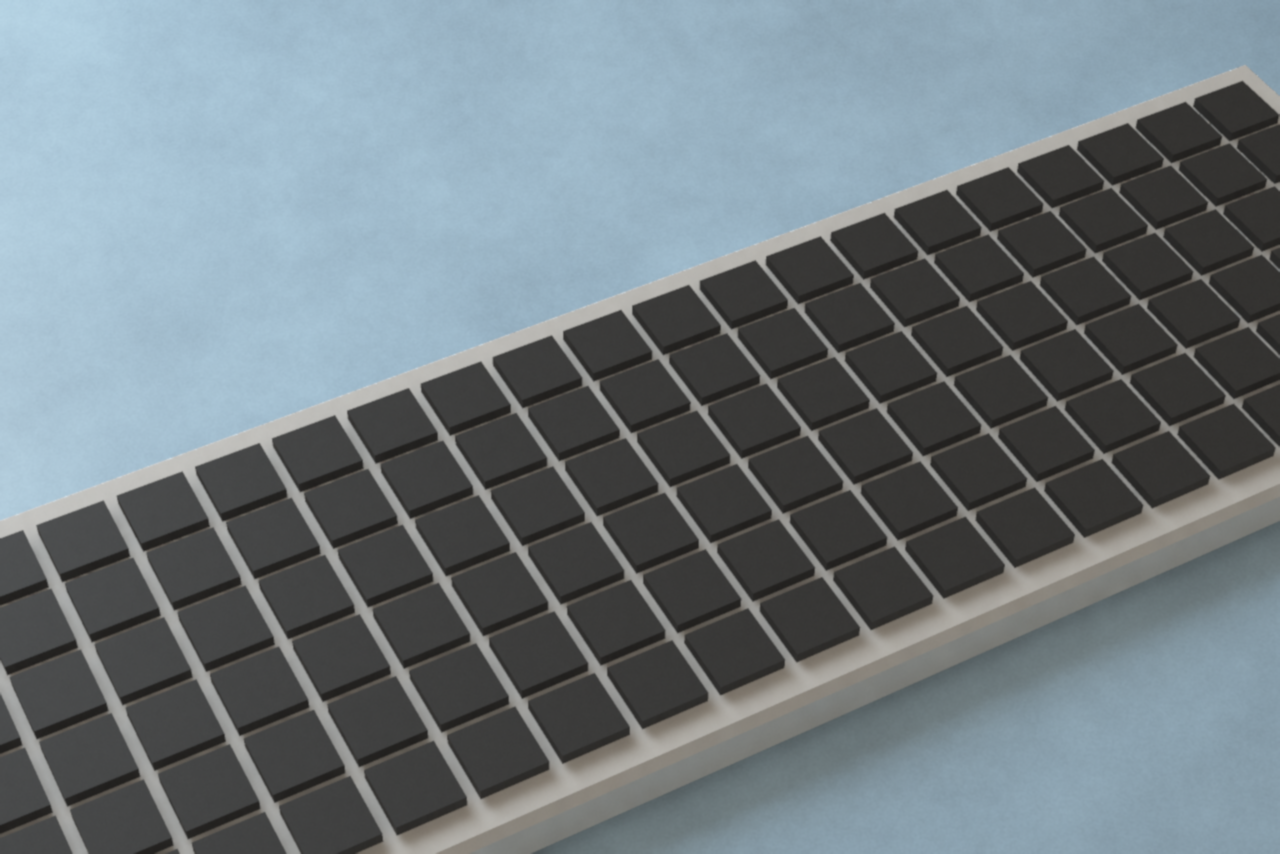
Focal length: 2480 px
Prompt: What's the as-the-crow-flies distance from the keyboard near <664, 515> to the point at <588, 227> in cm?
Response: 11.7 centimeters.

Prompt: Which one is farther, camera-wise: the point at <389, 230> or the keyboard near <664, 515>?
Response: The point at <389, 230>.

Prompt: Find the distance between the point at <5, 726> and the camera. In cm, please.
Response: 52.1 centimeters.

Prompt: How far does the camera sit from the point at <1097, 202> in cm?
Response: 63.6 centimeters.

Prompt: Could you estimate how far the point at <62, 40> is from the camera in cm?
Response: 70.1 centimeters.

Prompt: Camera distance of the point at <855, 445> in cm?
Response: 57.8 centimeters.

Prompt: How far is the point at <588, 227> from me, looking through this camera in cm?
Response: 65.2 centimeters.

